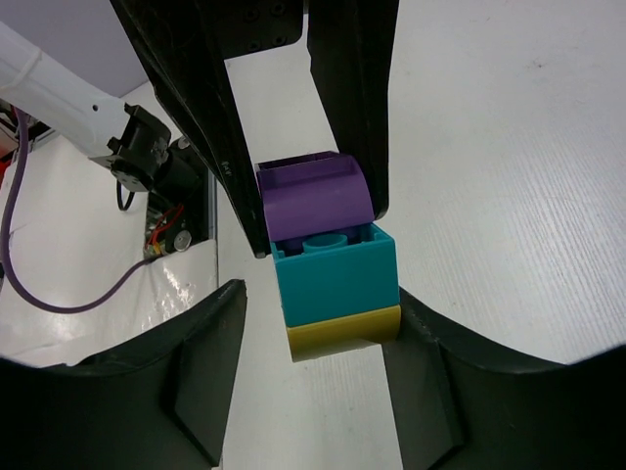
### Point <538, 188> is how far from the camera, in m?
0.349 m

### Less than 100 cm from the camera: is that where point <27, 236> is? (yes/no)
yes

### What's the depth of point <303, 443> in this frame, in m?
0.359 m

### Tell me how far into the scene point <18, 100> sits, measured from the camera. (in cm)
36.0 cm

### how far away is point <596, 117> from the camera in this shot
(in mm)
350 mm

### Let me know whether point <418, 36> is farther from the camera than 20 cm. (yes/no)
yes

